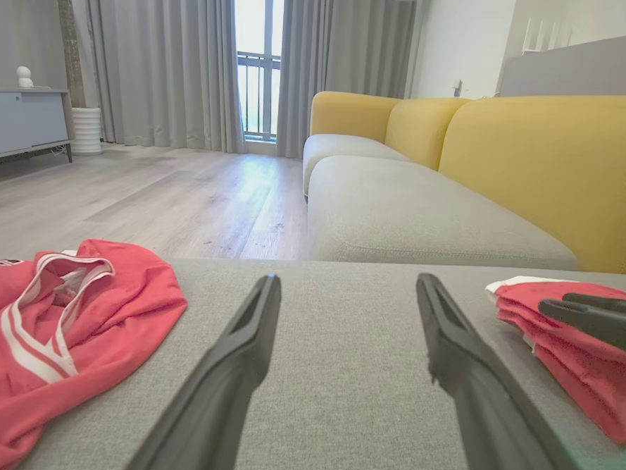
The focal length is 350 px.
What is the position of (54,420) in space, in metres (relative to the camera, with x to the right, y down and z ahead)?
(-0.159, 0.114, 0.213)

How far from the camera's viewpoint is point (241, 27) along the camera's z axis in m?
3.54

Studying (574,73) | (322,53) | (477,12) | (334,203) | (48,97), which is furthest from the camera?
(322,53)

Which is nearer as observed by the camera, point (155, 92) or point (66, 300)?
point (66, 300)

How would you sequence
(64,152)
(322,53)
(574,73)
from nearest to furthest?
(574,73) < (64,152) < (322,53)

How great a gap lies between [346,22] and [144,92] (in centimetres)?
207.3

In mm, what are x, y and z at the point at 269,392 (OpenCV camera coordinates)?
(-30, 110, 236)

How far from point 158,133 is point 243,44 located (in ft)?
4.07

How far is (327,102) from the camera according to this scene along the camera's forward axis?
2764 millimetres

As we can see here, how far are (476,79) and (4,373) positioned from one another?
2.32 m

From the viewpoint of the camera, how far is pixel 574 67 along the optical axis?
47.80 inches

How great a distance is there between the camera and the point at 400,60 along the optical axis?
3.49 m

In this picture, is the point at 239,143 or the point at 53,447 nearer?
the point at 53,447

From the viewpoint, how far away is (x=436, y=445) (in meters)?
0.20

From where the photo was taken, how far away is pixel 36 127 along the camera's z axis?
2327 mm

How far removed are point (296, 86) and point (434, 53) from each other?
4.562 ft

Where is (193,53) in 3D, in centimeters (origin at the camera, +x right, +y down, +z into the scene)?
(-113.6, -173.6, 348.2)

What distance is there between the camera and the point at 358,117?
2756 millimetres

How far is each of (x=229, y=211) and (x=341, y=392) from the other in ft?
5.62

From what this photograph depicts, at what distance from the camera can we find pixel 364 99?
2744 millimetres

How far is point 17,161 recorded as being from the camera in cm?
261.2

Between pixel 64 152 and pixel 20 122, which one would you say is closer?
pixel 20 122

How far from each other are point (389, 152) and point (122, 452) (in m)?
1.97
